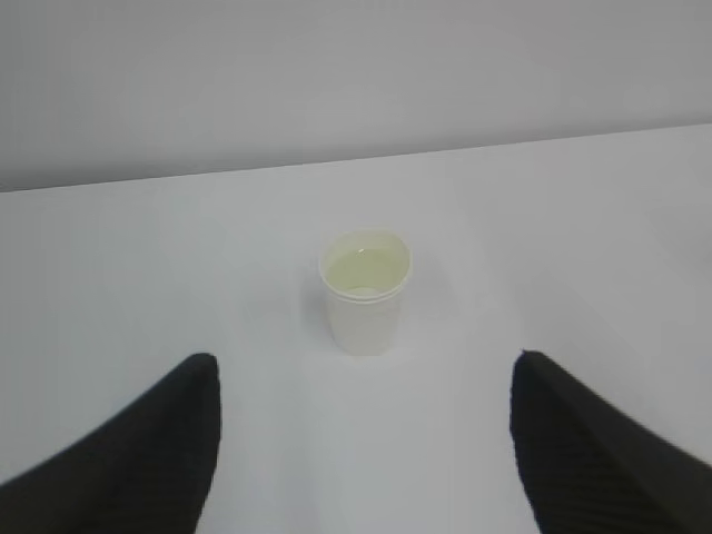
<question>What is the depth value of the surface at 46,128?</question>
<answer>About 23.1 inches from the camera.</answer>
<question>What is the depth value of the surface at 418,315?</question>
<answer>About 18.4 inches from the camera.</answer>
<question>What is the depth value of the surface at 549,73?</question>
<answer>About 24.6 inches from the camera.</answer>
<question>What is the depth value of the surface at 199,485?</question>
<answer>About 4.2 inches from the camera.</answer>
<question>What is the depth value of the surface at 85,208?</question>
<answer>About 22.3 inches from the camera.</answer>
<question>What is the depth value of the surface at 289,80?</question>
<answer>About 23.0 inches from the camera.</answer>
